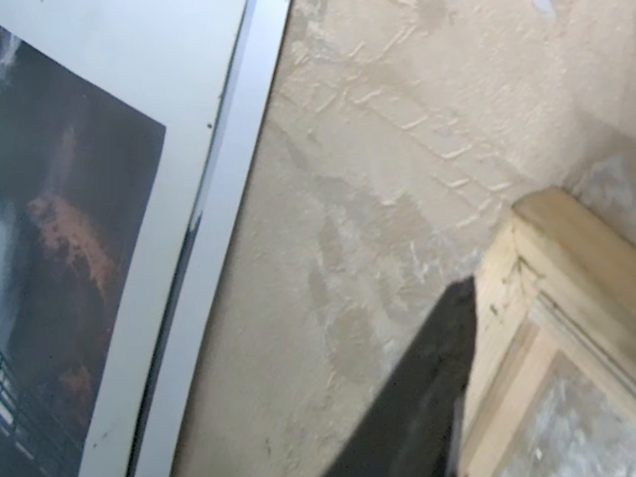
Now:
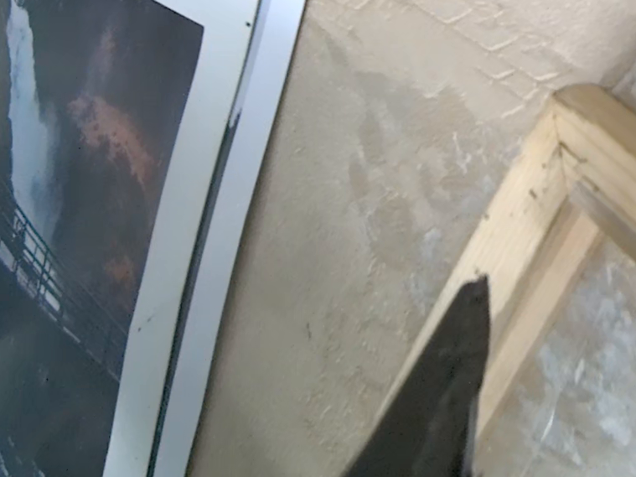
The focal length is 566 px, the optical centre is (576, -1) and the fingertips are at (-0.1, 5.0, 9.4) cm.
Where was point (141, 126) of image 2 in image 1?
[101, 228]
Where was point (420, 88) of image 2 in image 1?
[378, 195]
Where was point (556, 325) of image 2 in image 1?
[516, 448]
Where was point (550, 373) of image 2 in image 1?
out of view
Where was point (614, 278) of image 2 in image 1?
[568, 396]
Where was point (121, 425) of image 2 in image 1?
out of view
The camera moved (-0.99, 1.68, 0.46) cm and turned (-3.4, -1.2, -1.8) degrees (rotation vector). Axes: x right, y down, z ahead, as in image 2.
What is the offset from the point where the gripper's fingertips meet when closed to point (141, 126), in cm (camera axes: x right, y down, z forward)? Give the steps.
Match in image 1: (101, 228)
Lens distortion: small, but non-square pixels can throw off triangulation
Depth ~ 21.7 cm
Right of the camera ~ -16.7 cm
Down from the camera ~ 4.6 cm
Offset = (right, down, depth) - fingertips = (-16.7, 4.6, 21.7) - (-0.1, 5.0, 9.4) = (-16.6, -0.4, 12.3) cm
Between the fingers? no
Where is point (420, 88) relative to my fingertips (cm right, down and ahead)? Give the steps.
Match in image 1: (378, 195)
Lens distortion: small, but non-square pixels can throw off triangulation
Depth ~ 15.7 cm
Right of the camera ~ -4.3 cm
Down from the camera ~ 2.3 cm
Offset = (right, down, depth) - fingertips = (-4.3, 2.3, 15.7) - (-0.1, 5.0, 9.4) = (-4.2, -2.7, 6.3) cm
Between the fingers? no
